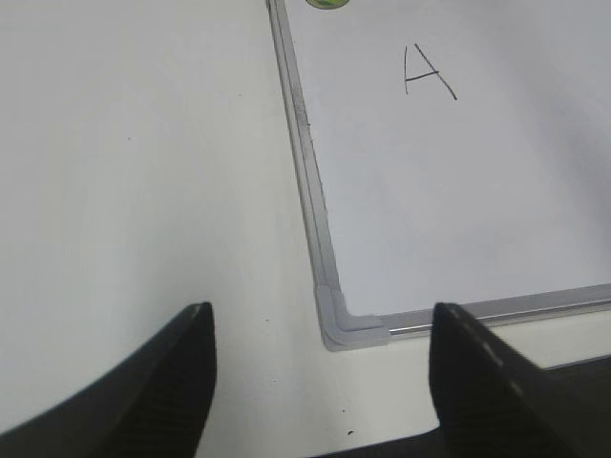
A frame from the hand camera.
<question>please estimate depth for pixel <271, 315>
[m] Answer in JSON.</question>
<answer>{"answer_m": 0.376}</answer>
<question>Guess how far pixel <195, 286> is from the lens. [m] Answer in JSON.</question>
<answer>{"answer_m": 0.388}</answer>
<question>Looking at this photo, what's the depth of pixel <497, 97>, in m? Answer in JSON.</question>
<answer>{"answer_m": 0.489}</answer>
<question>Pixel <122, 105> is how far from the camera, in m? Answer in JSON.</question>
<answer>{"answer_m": 0.492}</answer>
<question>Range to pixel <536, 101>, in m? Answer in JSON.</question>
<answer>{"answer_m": 0.486}</answer>
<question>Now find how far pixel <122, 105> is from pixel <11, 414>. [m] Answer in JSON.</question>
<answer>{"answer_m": 0.300}</answer>
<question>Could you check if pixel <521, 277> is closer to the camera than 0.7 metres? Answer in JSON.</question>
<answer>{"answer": true}</answer>
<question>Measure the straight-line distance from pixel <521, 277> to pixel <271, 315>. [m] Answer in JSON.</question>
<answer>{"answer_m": 0.207}</answer>
